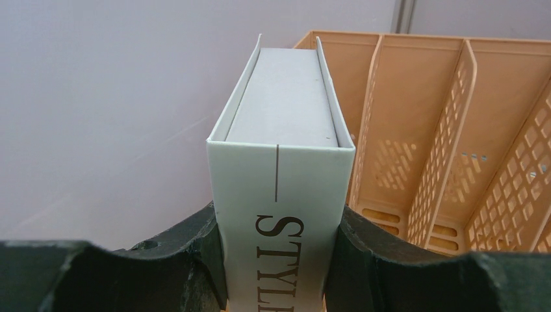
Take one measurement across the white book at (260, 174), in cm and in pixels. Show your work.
Actual size: about 4.2 cm
Opposite edges: (210, 174), (349, 174)
Apparent size = 349 - 210 = 139 px
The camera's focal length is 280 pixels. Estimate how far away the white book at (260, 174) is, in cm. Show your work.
Depth = focal length * actual size / apparent size = 280 * 4.2 / 139 = 8.5 cm
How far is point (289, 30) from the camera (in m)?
0.324
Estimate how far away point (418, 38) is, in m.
0.290
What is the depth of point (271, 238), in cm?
10.1
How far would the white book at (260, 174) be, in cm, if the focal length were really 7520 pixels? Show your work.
Depth = focal length * actual size / apparent size = 7520 * 4.2 / 139 = 227.2 cm
